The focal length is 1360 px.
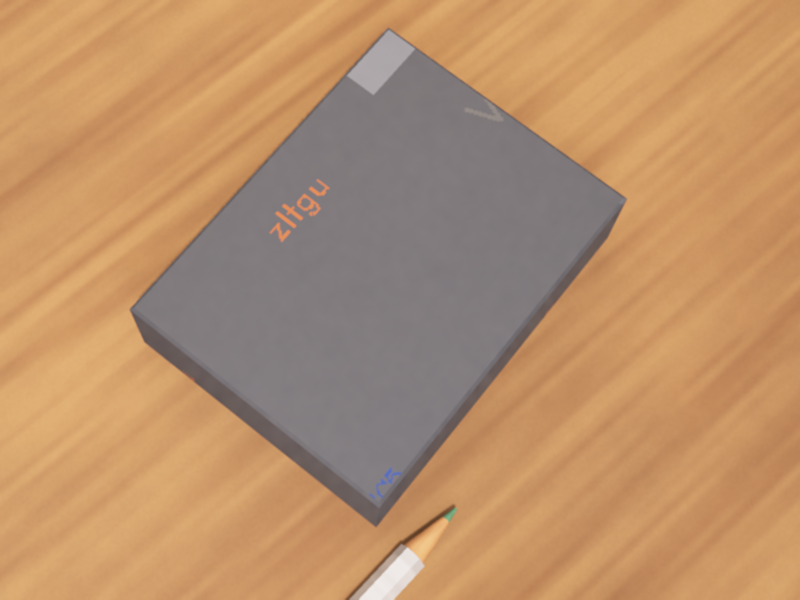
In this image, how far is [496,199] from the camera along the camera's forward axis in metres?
0.31

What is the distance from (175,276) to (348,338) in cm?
4.0

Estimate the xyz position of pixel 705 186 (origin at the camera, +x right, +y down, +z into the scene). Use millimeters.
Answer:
(76, -28, 338)

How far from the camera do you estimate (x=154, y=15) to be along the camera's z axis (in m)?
0.35

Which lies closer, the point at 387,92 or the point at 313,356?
the point at 313,356

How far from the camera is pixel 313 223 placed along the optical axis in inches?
11.94

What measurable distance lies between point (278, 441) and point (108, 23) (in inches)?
4.74

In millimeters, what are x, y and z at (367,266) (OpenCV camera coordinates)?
(-7, -7, 300)

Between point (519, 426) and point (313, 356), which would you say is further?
point (519, 426)

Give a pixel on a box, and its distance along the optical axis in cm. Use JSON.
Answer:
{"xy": [378, 273], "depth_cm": 30.0}

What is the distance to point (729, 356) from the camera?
324mm

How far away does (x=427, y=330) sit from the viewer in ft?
0.97

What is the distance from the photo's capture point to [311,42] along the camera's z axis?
0.35 m

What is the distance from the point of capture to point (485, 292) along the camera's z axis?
300mm

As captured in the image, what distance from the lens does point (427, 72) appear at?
0.32 m

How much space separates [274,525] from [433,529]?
0.118ft

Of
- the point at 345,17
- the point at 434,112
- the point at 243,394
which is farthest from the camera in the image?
the point at 345,17

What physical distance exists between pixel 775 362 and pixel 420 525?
0.306 ft
